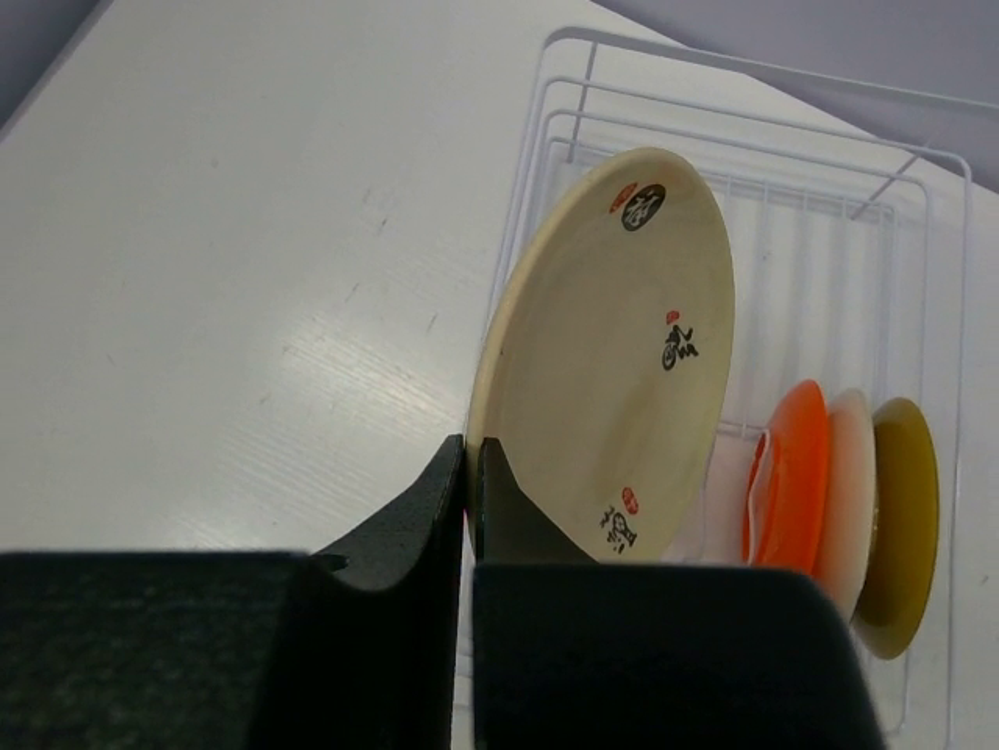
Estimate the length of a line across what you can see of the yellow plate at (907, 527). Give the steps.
True size ≈ 13.8 cm
Edge pixels: (887, 659), (913, 404)
Size in the image = √((913 - 887)² + (659 - 404)²) = 256 px
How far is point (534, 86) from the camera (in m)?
0.496
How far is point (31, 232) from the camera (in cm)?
47.3
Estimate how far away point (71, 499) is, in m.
0.425
